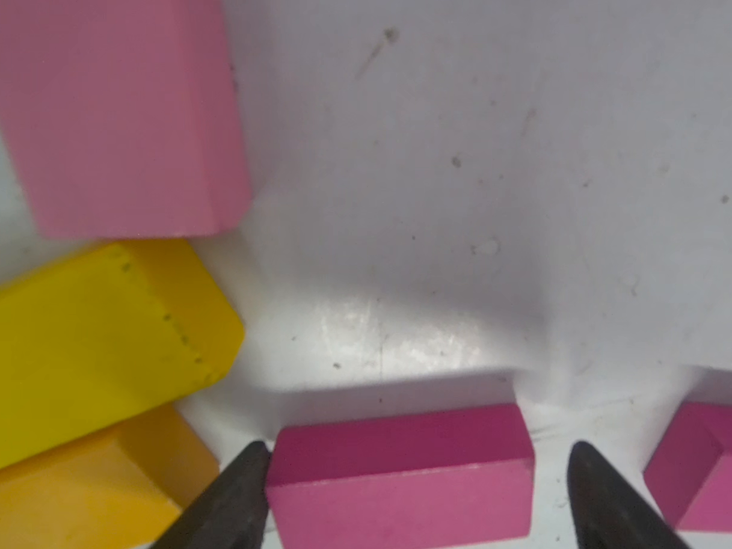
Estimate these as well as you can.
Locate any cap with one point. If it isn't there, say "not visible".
not visible
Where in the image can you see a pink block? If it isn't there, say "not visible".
(95, 55)
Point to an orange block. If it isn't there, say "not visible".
(44, 509)
